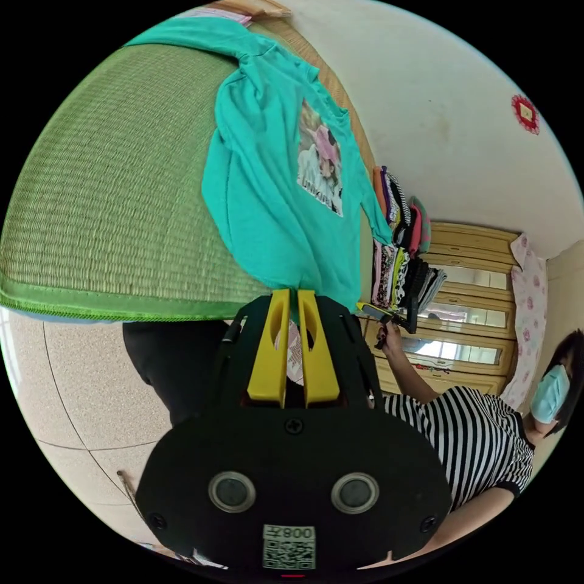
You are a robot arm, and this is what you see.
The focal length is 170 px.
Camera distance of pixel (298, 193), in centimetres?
31.6 cm.
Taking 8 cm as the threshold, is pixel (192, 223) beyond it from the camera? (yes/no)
Yes.
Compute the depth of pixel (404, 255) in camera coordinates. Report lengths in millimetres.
1048 mm.
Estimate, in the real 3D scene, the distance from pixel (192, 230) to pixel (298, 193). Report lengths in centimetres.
23.8 cm.
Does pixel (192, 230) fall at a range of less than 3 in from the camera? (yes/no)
No.
